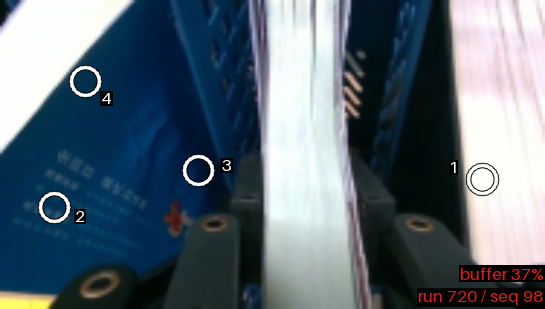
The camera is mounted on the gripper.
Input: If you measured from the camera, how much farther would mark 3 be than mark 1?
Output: 10.5 cm
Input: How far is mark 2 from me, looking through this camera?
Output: 10.9 cm
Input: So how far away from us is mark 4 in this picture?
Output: 10.8 cm
